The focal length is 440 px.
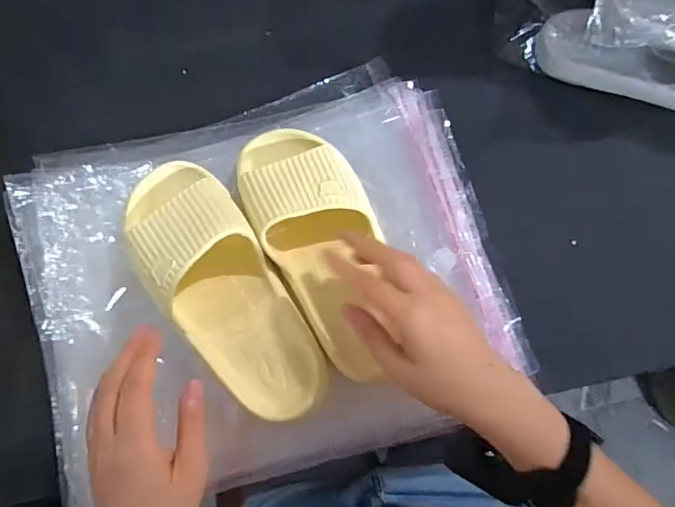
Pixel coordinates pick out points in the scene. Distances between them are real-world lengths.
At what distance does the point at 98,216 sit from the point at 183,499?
0.261 meters

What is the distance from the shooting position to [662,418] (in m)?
1.072

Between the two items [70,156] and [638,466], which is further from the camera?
[638,466]

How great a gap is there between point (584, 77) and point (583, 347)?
45.9 cm

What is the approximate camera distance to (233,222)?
1.193 ft

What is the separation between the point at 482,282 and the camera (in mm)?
390

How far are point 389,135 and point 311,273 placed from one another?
160 millimetres

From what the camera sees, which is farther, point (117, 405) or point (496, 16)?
point (496, 16)

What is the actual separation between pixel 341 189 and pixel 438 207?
97 mm

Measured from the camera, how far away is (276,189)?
386 millimetres

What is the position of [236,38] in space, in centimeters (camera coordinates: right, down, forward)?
(-11.7, -24.8, 51.5)

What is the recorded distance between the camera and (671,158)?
530 mm

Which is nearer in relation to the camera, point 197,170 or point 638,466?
point 197,170

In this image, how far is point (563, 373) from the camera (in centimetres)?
76.4

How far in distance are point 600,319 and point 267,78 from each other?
623mm

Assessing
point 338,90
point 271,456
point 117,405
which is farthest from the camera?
point 338,90

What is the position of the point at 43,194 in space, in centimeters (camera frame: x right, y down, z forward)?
(-26.3, -5.3, 40.0)

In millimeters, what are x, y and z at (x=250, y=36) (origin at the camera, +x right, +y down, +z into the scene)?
(-100, -252, 518)

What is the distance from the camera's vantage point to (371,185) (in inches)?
17.16

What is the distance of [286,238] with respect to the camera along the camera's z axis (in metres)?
0.411

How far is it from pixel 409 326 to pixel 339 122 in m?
0.239

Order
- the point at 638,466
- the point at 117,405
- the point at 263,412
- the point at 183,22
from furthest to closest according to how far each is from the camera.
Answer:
the point at 638,466
the point at 183,22
the point at 263,412
the point at 117,405

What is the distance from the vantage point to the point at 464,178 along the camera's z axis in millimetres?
410
